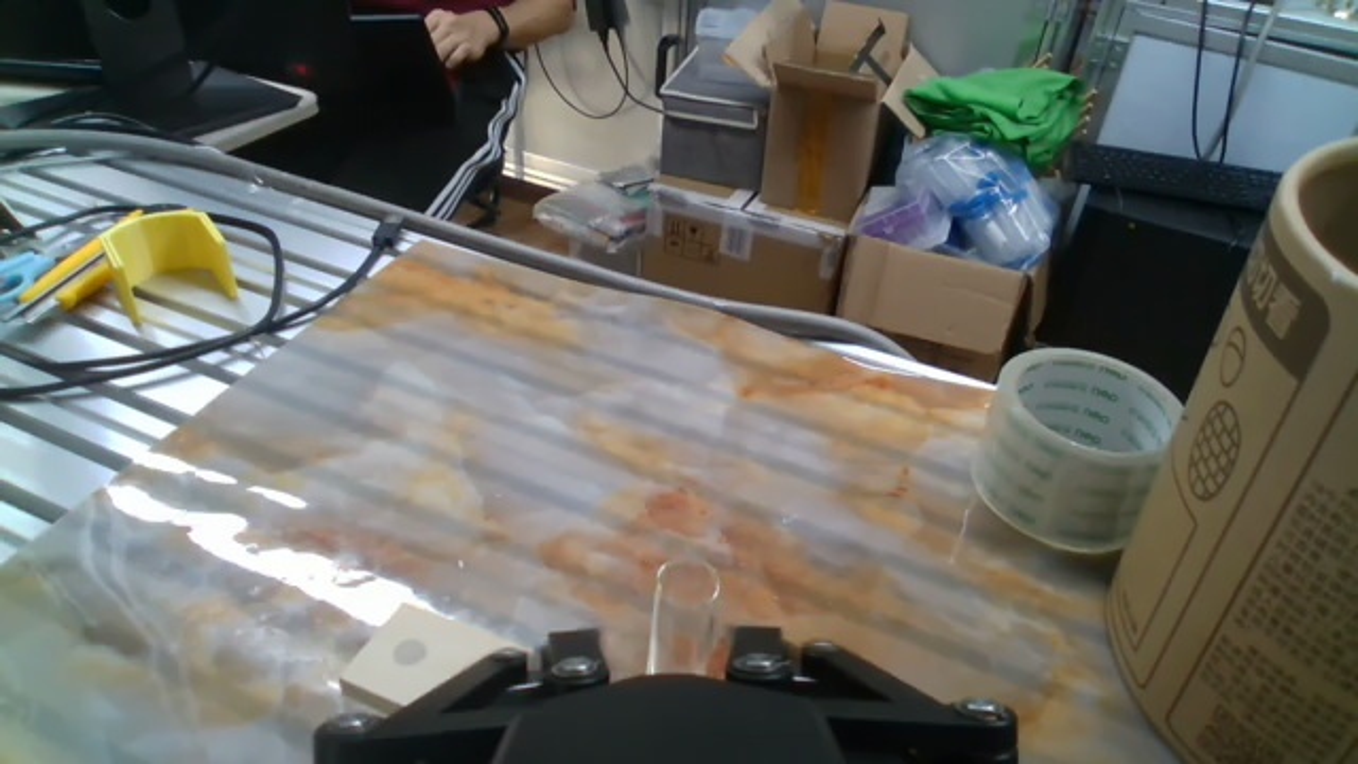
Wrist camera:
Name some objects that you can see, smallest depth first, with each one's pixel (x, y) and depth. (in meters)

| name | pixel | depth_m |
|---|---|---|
| clear tape roll | [1074, 442] | 0.461 |
| yellow plastic bracket | [141, 249] | 0.615 |
| clear plastic bag | [1006, 219] | 1.552 |
| cardboard box | [966, 317] | 1.580 |
| cardboard box | [830, 85] | 1.582 |
| green cloth | [1030, 113] | 1.582 |
| black keyboard | [1091, 164] | 1.688 |
| gray storage box | [711, 130] | 1.766 |
| cardboard box | [714, 240] | 1.803 |
| clear plastic bag | [599, 215] | 2.036 |

